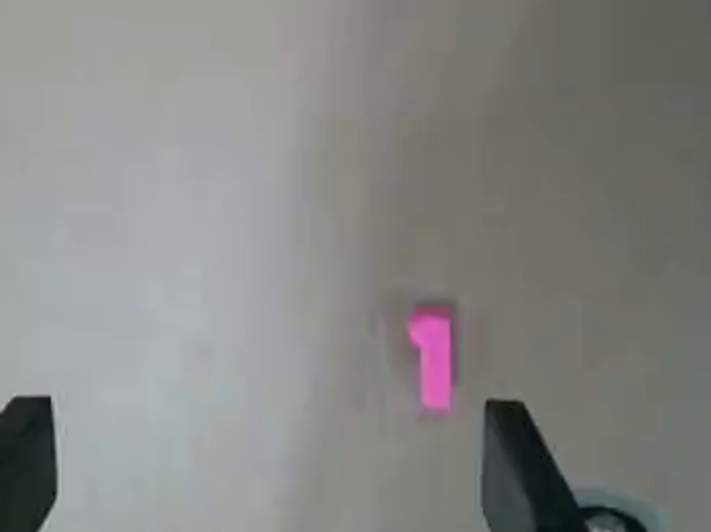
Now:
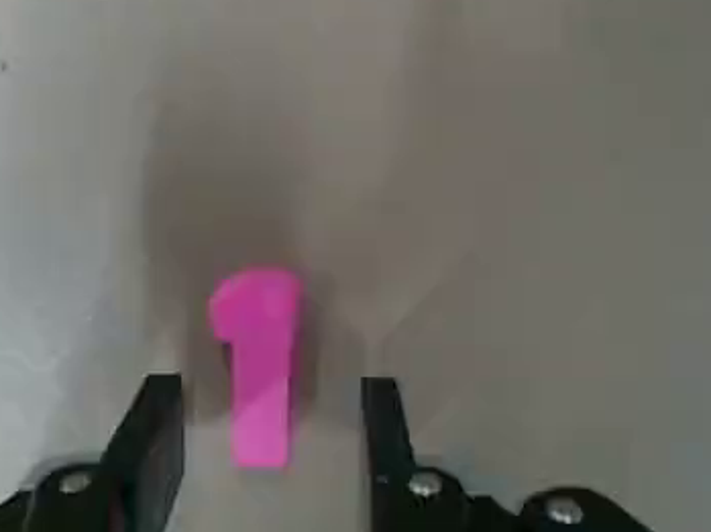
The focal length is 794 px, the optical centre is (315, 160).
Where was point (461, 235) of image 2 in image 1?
[528, 293]
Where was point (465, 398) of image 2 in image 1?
[537, 376]
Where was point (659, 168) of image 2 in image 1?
[622, 254]
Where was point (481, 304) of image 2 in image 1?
[541, 327]
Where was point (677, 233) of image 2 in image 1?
[635, 285]
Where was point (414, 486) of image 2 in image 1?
on the gripper
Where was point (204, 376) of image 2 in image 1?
[403, 373]
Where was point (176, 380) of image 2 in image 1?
on the gripper
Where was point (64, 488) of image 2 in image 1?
on the gripper
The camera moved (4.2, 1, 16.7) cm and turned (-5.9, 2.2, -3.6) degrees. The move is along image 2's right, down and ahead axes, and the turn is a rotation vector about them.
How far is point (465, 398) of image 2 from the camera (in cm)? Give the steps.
In image 1: (537, 376)
Lens distortion: small
Corrected for the turn = (537, 376) rotated by (5.9, -2.2, 3.6) degrees = (489, 301)
Parallax in y = 301 - 398 = -97 px
Pixels from centre = 301 - 160 = 141 px
Depth = (focal length × move down - pixels from centre × move ahead) / parallax = (794 × 1 - 141 × 16.7) / (-97) = (794 - 2354.7) / (-97) = -1560.7 / (-97) = 16.1 cm
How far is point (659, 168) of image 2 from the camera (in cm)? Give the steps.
In image 1: (622, 254)
Lens distortion: small
Corrected for the turn = (622, 254) rotated by (5.9, -2.2, 3.6) degrees = (581, 189)
Parallax in x = 581 - 659 = -78 px
Pixels from centre = 581 - 315 = 266 px
Depth = (focal length × move right - pixels from centre × move ahead) / parallax = (794 × 4.2 - 266 × 16.7) / (-78) = (3334.8 - 4442.2) / (-78) = -1107.4 / (-78) = 14.2 cm
